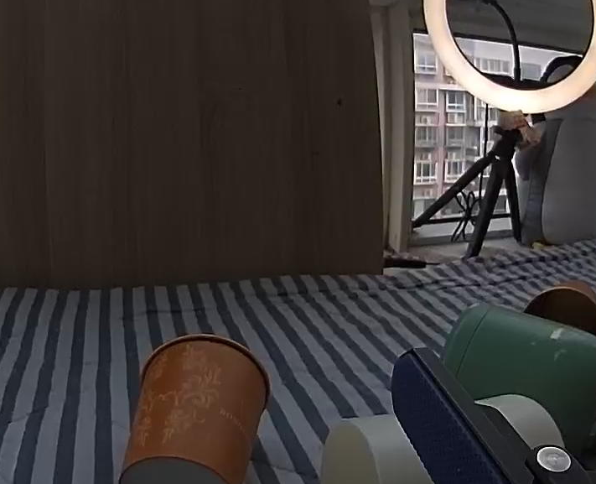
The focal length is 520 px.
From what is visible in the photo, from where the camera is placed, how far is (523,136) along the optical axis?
26.23 inches

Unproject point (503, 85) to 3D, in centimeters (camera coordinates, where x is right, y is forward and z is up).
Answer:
(27.5, 61.5, 19.1)

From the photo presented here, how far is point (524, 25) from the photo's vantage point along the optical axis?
66.6 centimetres

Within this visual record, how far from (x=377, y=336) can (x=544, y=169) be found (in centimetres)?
46.3

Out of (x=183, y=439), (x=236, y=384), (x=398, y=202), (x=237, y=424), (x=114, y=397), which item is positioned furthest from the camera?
(x=398, y=202)

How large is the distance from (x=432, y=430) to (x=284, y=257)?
48.5cm

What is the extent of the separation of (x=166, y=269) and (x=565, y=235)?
22.61 inches

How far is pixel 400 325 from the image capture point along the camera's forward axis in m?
0.456

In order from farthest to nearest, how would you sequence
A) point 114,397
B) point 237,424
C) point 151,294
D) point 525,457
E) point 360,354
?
point 151,294
point 360,354
point 114,397
point 237,424
point 525,457

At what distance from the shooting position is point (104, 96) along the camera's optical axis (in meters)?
0.503

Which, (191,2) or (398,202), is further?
(398,202)

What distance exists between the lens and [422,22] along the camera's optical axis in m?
0.653

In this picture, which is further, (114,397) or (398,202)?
(398,202)

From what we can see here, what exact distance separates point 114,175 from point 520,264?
492 millimetres

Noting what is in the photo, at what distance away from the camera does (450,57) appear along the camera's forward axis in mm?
619

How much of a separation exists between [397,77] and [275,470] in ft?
1.765

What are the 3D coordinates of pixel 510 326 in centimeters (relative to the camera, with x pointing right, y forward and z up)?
(12.8, 28.7, -5.1)

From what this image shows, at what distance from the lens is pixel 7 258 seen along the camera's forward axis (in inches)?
19.44

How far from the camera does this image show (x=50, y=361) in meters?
0.352

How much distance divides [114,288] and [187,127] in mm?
187

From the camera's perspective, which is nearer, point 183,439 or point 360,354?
point 183,439

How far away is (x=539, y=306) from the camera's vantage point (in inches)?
13.99

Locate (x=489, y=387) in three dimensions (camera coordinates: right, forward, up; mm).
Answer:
(113, 276, -84)
